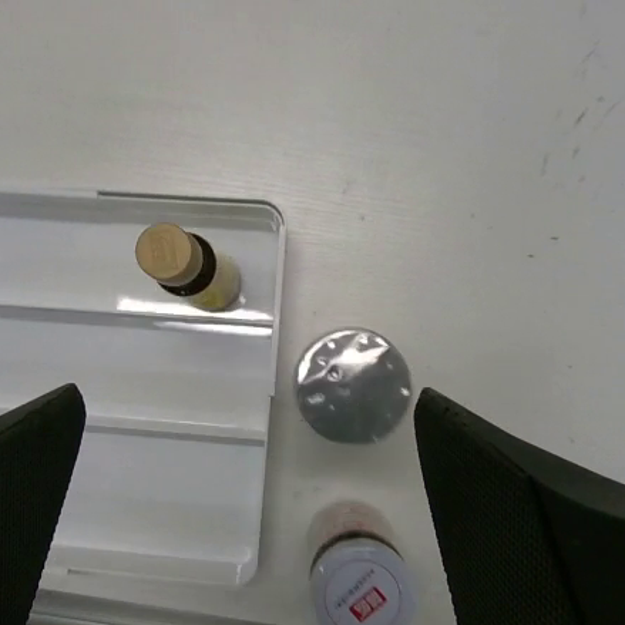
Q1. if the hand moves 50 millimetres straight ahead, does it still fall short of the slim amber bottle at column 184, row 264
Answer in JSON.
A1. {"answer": true}

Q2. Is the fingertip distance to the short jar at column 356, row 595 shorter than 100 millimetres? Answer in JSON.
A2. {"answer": false}

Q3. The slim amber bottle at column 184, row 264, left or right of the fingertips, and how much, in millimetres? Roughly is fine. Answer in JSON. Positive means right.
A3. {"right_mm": -36}

